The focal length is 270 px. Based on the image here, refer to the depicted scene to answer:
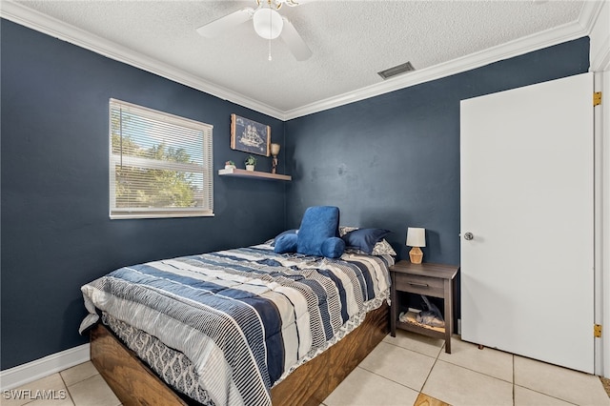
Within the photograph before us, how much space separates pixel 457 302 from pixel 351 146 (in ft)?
6.63

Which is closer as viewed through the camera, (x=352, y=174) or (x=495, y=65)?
(x=495, y=65)

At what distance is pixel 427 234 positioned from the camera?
9.09ft

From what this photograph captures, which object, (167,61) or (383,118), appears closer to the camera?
(167,61)

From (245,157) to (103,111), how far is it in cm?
153

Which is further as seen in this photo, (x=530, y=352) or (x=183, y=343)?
(x=530, y=352)

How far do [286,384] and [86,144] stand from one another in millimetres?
2324

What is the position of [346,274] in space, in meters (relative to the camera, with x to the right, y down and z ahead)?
(0.31, 0.54, 2.03)

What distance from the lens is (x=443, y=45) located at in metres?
2.34

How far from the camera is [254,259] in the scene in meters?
2.43

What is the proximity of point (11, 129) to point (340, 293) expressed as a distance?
8.30ft

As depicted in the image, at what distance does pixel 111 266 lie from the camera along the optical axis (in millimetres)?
2318

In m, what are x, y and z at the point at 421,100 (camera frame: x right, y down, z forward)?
(1.22, -1.07, 2.84)

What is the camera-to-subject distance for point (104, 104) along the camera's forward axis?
2301 millimetres

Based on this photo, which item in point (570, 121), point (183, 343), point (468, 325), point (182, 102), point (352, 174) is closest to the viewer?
point (183, 343)

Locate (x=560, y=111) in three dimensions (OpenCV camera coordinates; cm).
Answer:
(190, -68, 202)

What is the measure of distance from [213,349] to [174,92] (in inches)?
101

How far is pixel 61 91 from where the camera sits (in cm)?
209

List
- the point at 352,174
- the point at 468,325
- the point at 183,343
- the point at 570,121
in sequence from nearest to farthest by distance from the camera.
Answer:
the point at 183,343 → the point at 570,121 → the point at 468,325 → the point at 352,174

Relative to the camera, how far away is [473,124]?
2.38 m

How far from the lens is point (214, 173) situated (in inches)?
123

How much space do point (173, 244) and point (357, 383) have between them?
2.07 metres

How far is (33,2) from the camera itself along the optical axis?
1.84 metres
